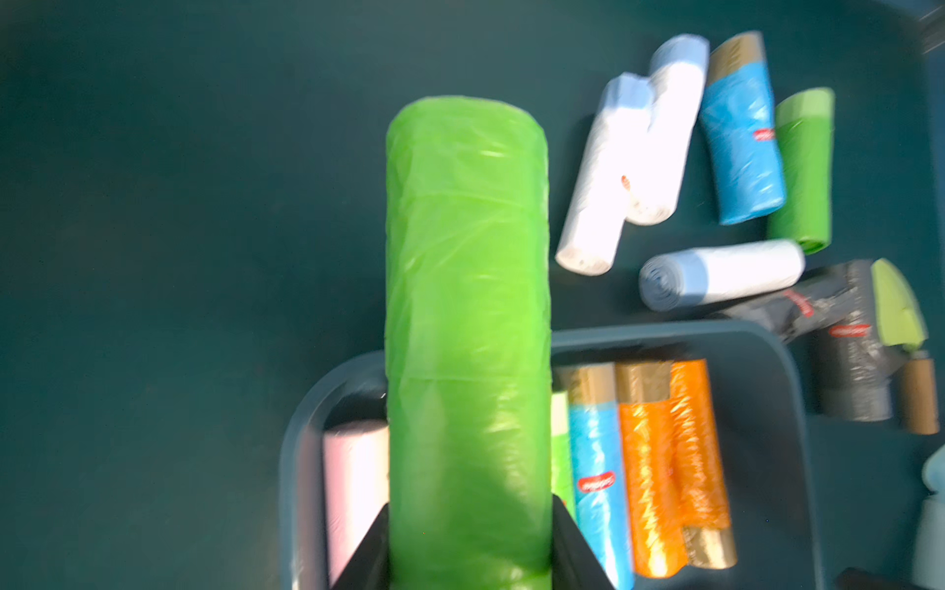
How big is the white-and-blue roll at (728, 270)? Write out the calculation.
True size ~ 15.3 cm
Endpoints: (639, 286), (804, 258)
Size in the image = sqrt((804 - 639)**2 + (286 - 258)**2) = 167 px
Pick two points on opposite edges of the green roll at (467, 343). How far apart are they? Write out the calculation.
True size ~ 4.1 cm
Endpoints: (385, 344), (550, 342)
Size in the image = sqrt((550 - 385)**2 + (344 - 342)**2) = 165 px
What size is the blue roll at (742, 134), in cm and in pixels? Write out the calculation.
True size ~ 14.9 cm
Endpoints: (724, 43), (758, 216)
Size in the image = sqrt((758 - 724)**2 + (216 - 43)**2) = 176 px
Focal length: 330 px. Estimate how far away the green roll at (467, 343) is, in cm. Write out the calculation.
Depth = focal length * true size / size in the image = 330 * 4.1 / 165 = 8.2 cm
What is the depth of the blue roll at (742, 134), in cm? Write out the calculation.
Depth = focal length * true size / size in the image = 330 * 14.9 / 176 = 27.9 cm
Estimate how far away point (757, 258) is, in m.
0.284
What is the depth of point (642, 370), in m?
0.242
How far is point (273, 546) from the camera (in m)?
0.213
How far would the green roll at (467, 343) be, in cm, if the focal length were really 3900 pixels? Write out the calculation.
Depth = focal length * true size / size in the image = 3900 * 4.1 / 165 = 96.9 cm
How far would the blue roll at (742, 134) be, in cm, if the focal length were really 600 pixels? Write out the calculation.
Depth = focal length * true size / size in the image = 600 * 14.9 / 176 = 50.8 cm
